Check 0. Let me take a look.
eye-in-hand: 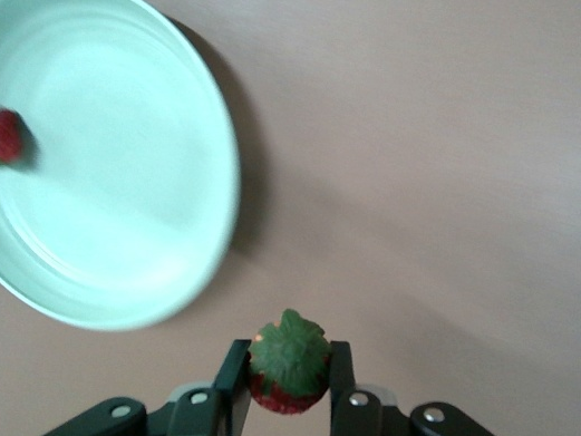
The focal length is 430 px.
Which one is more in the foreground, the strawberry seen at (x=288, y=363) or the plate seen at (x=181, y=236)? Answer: strawberry
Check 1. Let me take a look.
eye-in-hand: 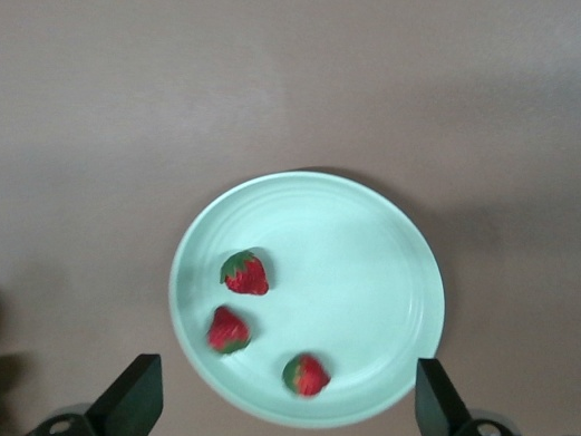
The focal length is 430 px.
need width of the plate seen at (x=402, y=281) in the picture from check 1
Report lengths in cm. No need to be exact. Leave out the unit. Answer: 20
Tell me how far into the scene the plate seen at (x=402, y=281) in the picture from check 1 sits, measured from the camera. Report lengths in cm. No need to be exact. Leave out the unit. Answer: 32
